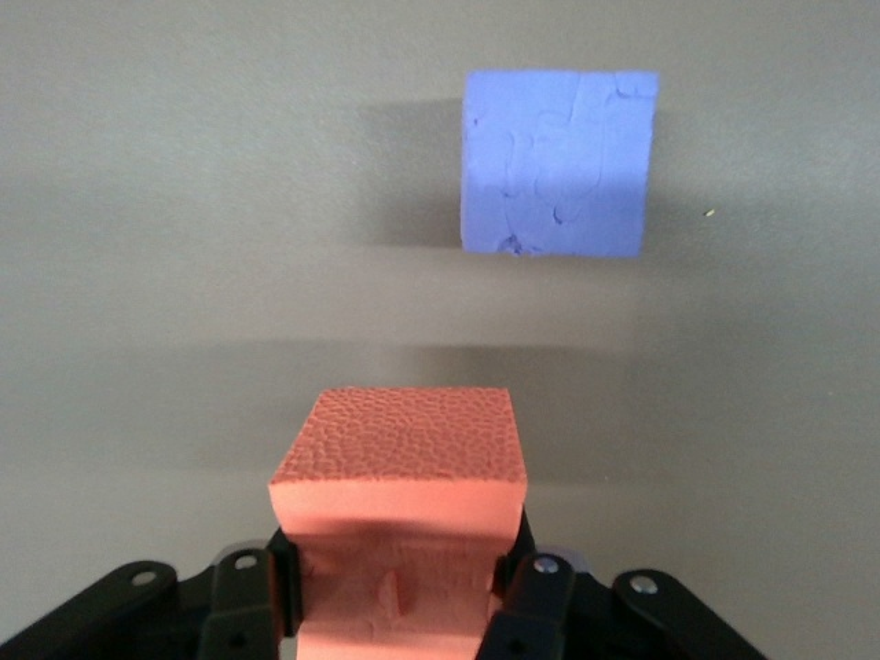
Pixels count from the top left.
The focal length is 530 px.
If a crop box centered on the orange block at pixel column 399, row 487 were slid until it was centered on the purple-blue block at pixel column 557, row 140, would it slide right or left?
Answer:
right
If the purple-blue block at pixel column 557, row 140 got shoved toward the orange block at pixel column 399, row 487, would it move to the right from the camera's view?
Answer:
no
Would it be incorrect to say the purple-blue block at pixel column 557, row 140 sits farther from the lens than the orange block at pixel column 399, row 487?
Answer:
no
